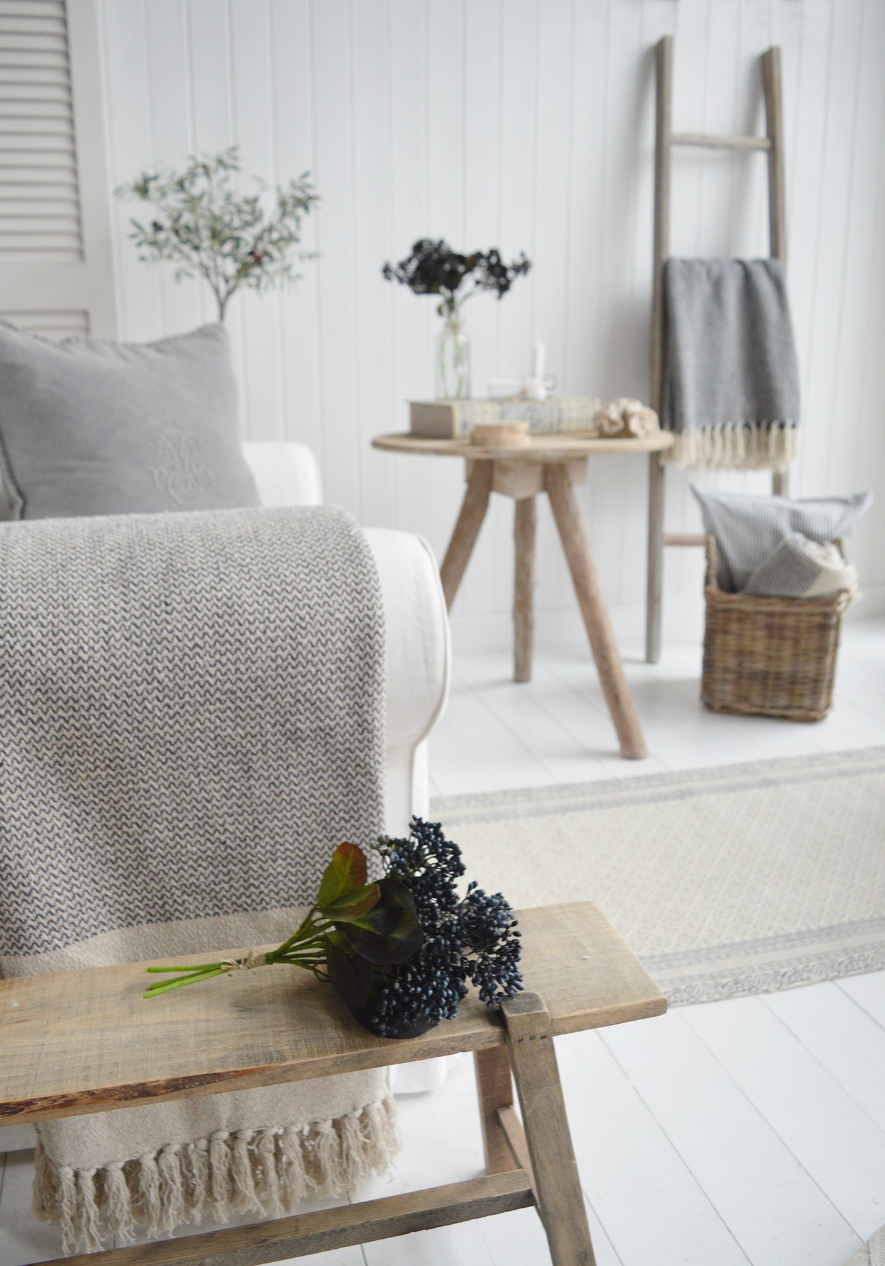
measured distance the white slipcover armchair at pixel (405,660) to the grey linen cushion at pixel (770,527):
1.57m
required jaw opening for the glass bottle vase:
0.07m
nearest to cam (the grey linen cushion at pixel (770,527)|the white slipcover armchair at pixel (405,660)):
The white slipcover armchair
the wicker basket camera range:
3.24m
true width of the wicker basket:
0.32m
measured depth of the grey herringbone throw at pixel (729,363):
3.62m
